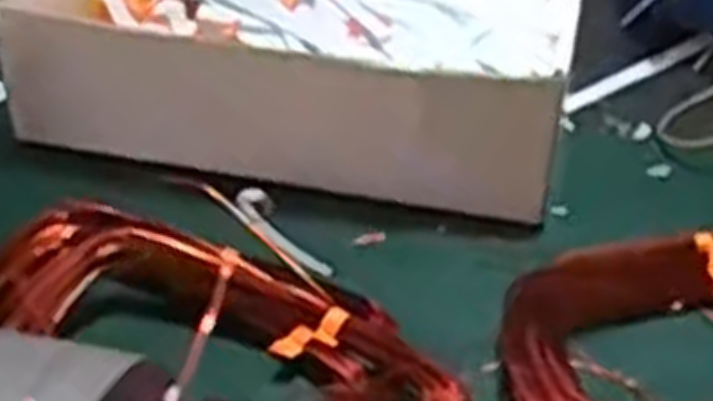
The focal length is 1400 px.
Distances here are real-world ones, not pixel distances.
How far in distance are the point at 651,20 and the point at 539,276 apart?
185 millimetres

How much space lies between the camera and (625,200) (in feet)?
2.007

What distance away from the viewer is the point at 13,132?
621mm

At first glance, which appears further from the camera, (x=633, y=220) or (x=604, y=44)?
(x=604, y=44)

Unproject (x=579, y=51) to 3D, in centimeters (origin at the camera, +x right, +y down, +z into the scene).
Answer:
(10.8, -7.2, 67.8)

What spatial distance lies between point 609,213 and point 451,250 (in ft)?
0.245

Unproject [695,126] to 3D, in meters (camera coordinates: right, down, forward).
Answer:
(0.156, -0.034, 0.646)

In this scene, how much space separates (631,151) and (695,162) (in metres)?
0.029

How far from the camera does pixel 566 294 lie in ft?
1.823

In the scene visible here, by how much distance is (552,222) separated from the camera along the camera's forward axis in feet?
1.968

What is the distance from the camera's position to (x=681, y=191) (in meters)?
0.614

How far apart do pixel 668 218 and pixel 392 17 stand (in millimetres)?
166

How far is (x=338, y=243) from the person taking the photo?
0.575 metres

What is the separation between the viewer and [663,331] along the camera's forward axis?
0.545 m

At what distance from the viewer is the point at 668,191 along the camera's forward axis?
615 millimetres

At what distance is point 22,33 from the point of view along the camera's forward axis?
0.578 metres

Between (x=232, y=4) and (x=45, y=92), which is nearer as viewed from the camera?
(x=45, y=92)

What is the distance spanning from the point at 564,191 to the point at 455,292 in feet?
0.266

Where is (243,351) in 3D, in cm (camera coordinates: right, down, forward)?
(-4.3, 5.7, 53.4)

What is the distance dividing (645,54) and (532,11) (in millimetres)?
59
